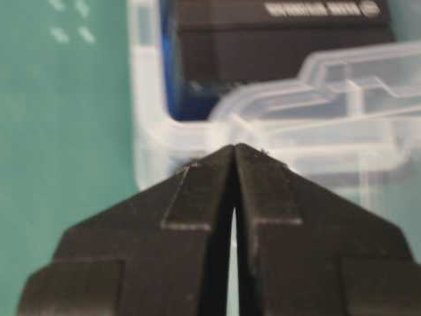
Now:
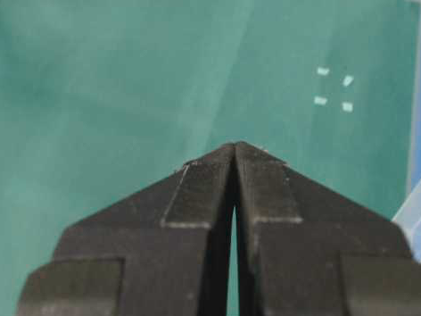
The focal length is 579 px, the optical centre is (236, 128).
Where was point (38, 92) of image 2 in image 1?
out of view
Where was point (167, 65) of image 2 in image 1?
out of view
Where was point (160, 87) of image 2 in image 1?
out of view
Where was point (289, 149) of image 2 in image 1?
[39, 91]
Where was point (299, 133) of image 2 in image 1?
[46, 73]
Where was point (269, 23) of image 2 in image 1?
out of view
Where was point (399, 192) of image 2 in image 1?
hidden
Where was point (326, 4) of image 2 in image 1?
out of view
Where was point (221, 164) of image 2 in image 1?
on the gripper
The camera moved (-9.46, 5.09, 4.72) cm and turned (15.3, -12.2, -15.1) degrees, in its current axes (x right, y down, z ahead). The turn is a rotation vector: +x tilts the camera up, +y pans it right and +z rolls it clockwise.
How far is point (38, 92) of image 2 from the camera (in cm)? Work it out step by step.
Same point in image 1: out of view, so can't triangulate
Depth by eye ~ 41.2 cm
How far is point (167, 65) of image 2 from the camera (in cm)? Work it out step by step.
Same point in image 1: out of view, so can't triangulate
Depth by eye ~ 43.5 cm
